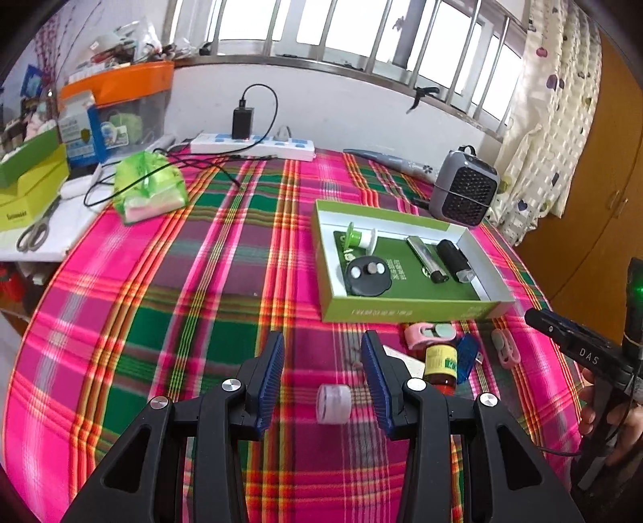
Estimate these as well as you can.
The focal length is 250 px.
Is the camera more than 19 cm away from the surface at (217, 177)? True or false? true
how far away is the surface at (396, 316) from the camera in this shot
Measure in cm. The surface at (396, 316) sits about 20.9 cm away.
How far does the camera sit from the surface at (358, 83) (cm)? Estimated at 51.3 cm.
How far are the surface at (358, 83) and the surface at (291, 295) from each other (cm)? It comes to 61.5 cm.
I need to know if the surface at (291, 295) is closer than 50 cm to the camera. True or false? true
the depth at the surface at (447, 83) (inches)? 21.6 in, roughly.
